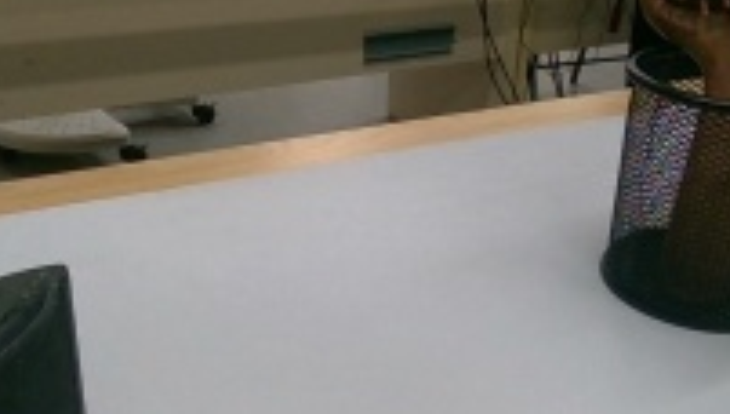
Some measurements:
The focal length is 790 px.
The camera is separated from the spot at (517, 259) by 37.8 cm.
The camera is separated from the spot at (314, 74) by 158.7 cm.
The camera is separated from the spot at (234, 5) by 145.9 cm.
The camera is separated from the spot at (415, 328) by 32.5 cm.
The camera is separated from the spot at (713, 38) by 33.7 cm.
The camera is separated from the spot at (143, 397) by 28.1 cm.
